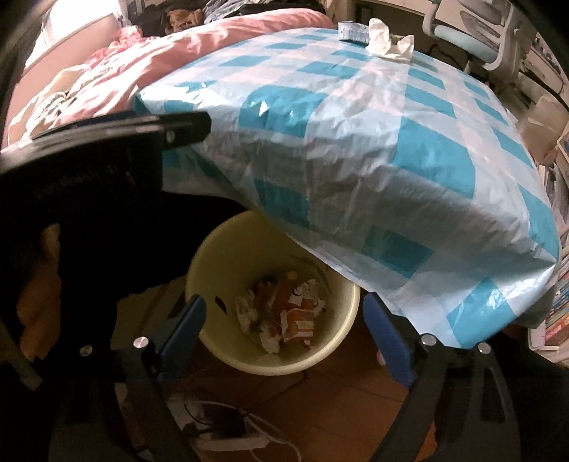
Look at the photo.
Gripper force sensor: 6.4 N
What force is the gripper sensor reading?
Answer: 6.4 N
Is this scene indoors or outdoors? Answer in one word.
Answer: Indoors
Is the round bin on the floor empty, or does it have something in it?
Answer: The bin has some crumpled rubbish in the bottom.
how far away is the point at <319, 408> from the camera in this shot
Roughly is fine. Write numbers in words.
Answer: thirty-seven centimetres
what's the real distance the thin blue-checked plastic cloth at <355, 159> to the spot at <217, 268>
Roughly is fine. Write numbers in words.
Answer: twenty-seven centimetres
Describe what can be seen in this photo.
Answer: The gripper is over a round, pale yellow bin with crumpled rubbish inside, standing on a reddish-brown floor. Beside it is a surface covered with a shiny blue and white checked sheet, with a crumpled white item on top near the far end. Pink fabric, part of a chair and some clutter can be seen around the edges.
